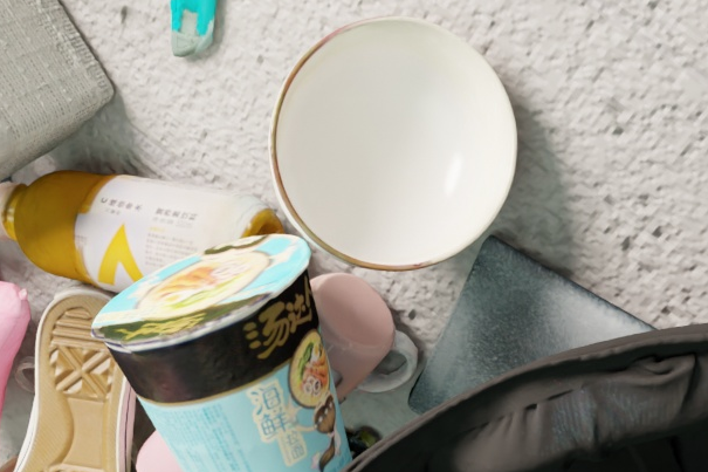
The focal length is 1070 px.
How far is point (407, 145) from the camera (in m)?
0.476
